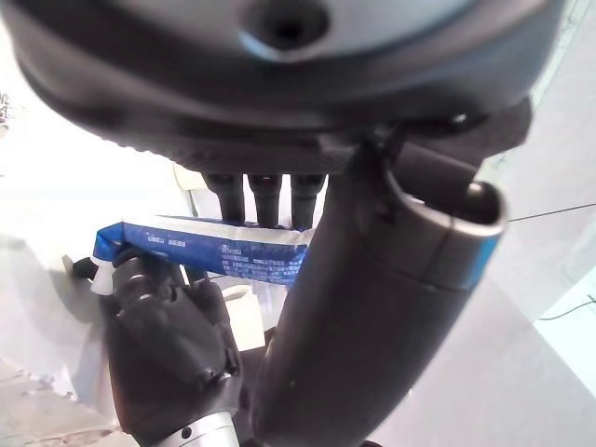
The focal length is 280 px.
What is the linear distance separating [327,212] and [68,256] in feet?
0.59

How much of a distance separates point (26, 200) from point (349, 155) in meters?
0.17

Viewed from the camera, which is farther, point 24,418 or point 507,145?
point 24,418

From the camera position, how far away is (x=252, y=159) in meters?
0.07

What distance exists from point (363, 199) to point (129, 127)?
50mm

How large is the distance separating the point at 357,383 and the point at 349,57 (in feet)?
0.24

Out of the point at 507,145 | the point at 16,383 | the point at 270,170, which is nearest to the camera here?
the point at 507,145

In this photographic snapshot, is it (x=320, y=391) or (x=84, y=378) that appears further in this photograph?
(x=84, y=378)

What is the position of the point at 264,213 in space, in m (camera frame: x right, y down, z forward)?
(-0.017, -0.010, 0.144)

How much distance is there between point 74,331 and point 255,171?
172 mm

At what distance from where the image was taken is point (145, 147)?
64 mm

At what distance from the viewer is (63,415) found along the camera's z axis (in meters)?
0.18

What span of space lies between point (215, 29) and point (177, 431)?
0.674 ft

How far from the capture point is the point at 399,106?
0.161 ft

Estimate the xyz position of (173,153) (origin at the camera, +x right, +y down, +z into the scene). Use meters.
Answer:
(-0.030, -0.019, 0.067)

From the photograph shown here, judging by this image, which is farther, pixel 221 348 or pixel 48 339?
pixel 221 348

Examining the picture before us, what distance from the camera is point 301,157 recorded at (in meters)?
0.07

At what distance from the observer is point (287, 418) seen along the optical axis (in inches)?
3.36

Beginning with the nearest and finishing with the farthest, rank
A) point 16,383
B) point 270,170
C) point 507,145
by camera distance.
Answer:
point 507,145
point 270,170
point 16,383

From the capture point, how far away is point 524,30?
4.0 cm

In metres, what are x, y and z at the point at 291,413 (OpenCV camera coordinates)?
(-0.002, 0.054, 0.084)

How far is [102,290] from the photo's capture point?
179 mm

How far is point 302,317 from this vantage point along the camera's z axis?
0.239 ft
